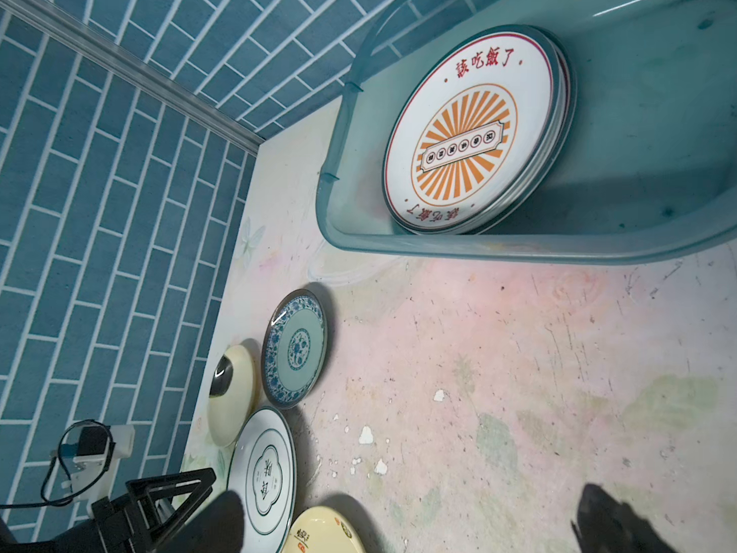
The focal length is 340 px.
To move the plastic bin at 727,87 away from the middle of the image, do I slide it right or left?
right

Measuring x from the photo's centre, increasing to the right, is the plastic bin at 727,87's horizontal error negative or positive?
positive

